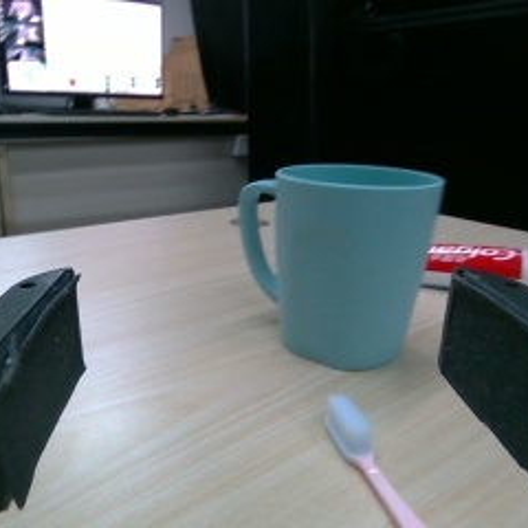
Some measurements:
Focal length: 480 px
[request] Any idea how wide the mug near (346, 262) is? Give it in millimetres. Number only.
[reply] 109
